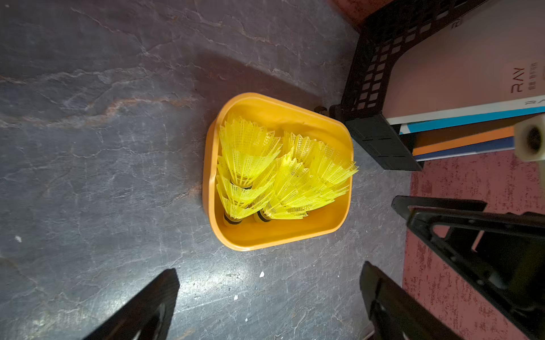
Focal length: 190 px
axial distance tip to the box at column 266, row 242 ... 10.2 cm
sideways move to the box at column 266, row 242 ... 0.5 cm left
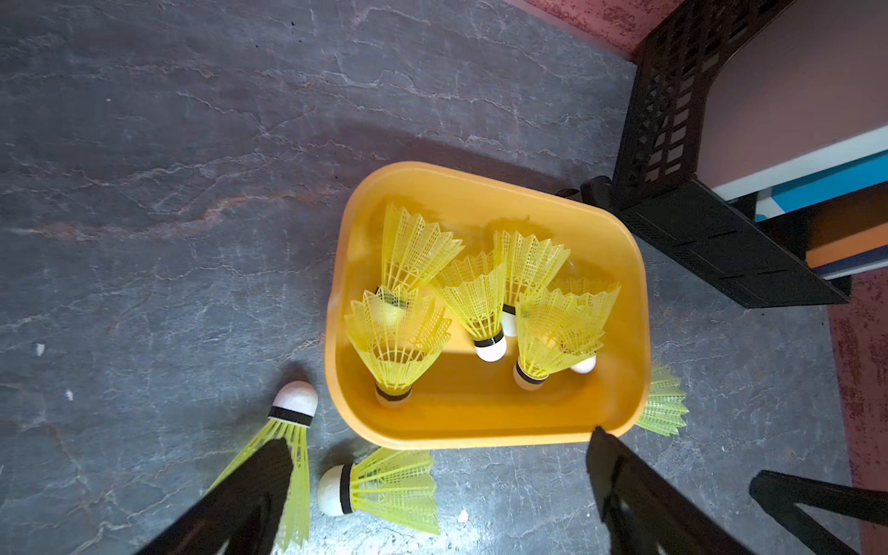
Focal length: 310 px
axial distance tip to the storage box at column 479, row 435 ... 6.8 cm
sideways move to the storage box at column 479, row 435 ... 2.5 cm right
